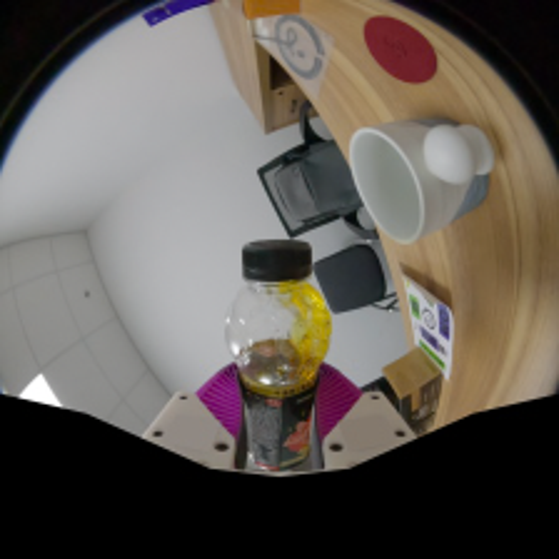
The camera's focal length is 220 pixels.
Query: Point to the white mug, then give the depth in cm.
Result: [408, 175], 15 cm
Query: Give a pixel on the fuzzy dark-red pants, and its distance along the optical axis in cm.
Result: No fuzzy dark-red pants in view, so I can't say.
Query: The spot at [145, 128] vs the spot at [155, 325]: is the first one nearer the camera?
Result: Yes.
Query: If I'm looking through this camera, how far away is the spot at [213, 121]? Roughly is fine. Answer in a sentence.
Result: From where the picture was taken, the spot at [213, 121] is about 127 cm away.
